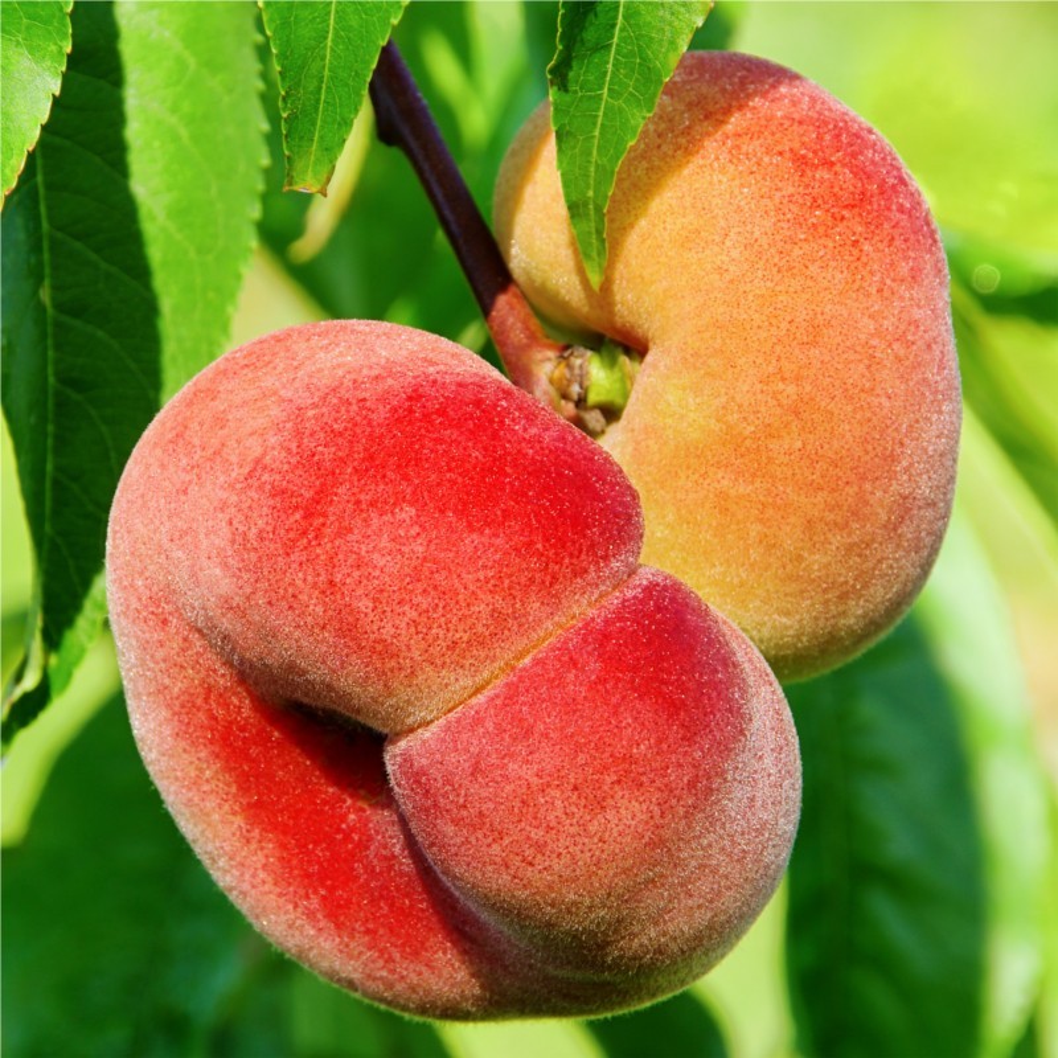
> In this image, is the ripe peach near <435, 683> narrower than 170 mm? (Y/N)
Y
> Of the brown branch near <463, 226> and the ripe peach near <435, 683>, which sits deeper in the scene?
the brown branch
